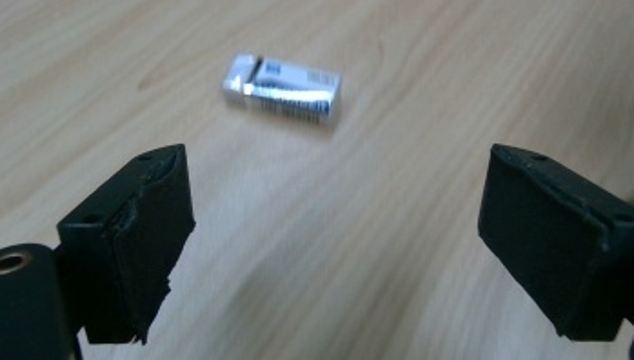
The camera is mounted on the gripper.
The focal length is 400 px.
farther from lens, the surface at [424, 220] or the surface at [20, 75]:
surface at [20, 75]
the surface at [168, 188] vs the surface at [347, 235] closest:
surface at [168, 188]
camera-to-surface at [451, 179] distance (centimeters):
14.4
